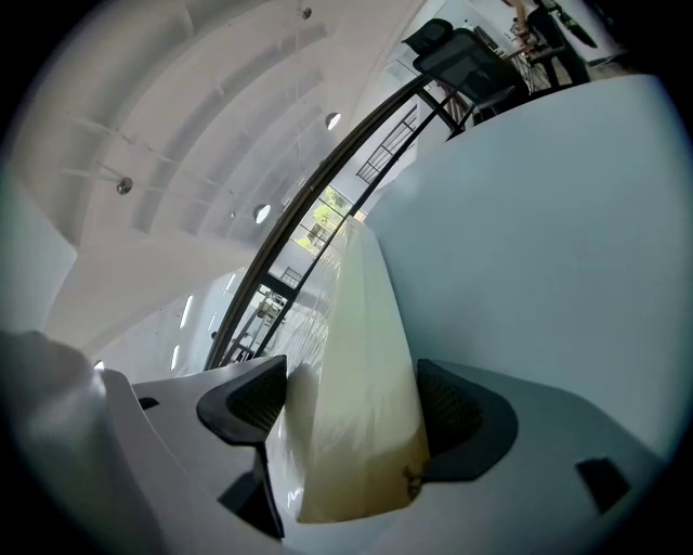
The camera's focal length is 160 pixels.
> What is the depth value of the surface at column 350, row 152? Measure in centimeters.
~64.4 cm
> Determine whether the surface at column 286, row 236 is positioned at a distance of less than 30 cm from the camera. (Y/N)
N
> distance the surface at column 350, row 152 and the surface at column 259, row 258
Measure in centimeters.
~63.5 cm
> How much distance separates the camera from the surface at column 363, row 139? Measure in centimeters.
~64.0 cm
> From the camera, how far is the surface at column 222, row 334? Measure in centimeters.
~69.3 cm
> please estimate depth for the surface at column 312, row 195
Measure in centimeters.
~66.1 cm
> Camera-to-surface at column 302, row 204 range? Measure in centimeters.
~65.6 cm
